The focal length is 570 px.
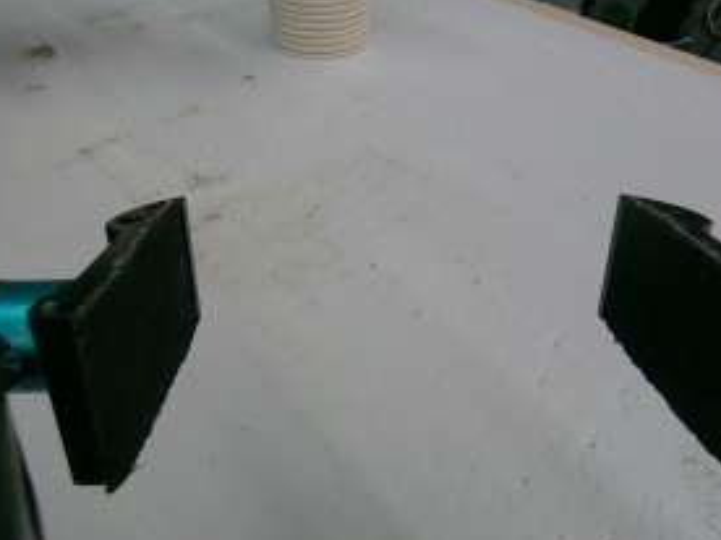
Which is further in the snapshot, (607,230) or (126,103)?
(126,103)

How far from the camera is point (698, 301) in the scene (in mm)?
86

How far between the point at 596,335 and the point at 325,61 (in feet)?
0.877

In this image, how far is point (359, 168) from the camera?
11.92 inches

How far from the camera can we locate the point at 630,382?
0.211 metres

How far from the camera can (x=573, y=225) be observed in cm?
27.3

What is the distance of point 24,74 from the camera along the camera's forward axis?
1.220 ft

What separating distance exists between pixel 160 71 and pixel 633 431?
348 millimetres

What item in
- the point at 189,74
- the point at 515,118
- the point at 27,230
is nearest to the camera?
the point at 27,230

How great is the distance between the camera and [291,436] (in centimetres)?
19.3

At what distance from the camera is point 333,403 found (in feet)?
0.663

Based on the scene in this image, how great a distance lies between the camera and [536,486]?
0.182 m

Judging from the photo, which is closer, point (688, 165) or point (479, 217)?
point (479, 217)

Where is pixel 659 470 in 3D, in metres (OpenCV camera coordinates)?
(0.098, 0.066, 0.187)

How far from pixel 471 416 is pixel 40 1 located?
486 mm

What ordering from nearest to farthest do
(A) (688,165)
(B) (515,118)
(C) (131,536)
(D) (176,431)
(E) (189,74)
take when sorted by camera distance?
(C) (131,536) < (D) (176,431) < (A) (688,165) < (B) (515,118) < (E) (189,74)

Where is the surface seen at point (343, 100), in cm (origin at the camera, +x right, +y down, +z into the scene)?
(-1.1, -10.6, 35.4)

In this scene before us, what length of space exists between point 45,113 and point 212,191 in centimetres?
13.7

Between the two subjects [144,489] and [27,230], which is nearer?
[144,489]

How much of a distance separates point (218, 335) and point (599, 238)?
17.9cm

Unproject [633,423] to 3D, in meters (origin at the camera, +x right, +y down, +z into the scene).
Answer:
(0.095, 0.054, 0.199)

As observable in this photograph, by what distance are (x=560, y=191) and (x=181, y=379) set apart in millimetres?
204

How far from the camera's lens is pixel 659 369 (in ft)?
0.314
